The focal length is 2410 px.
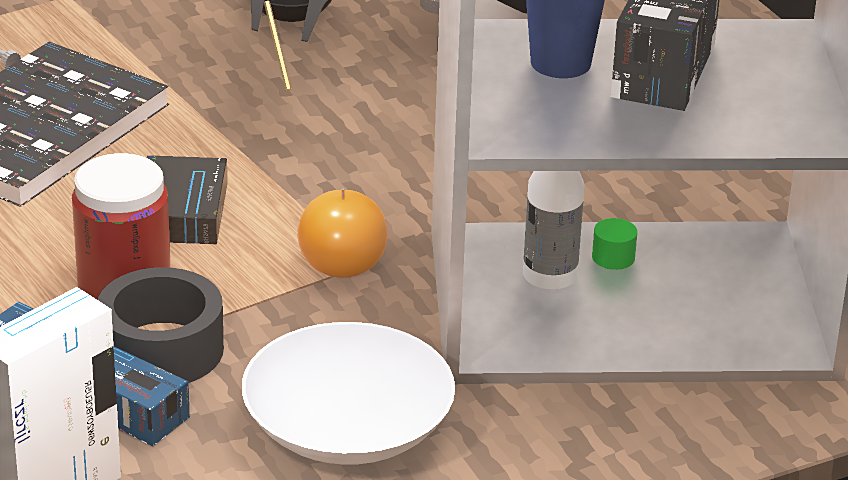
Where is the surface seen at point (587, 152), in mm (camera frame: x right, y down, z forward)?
(128, -68, 1883)

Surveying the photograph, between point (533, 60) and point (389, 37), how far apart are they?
506 mm

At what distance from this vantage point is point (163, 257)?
6.742ft

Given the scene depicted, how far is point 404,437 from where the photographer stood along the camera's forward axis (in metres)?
1.924

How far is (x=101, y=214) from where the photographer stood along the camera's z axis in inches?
79.07

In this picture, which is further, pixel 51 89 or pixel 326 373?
pixel 51 89

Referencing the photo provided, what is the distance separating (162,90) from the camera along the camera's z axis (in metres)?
2.326

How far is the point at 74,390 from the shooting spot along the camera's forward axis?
1.799 metres

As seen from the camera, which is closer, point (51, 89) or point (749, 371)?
point (749, 371)

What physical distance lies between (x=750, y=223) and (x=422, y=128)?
342 millimetres

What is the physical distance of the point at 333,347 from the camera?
1.987 metres

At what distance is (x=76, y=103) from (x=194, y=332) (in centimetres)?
42.4

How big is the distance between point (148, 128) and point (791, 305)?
2.118ft

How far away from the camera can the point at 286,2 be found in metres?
2.517

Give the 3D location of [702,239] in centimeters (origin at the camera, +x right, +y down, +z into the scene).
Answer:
(25.0, 0.0, 216.1)

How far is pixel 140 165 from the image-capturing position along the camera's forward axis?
6.699 feet

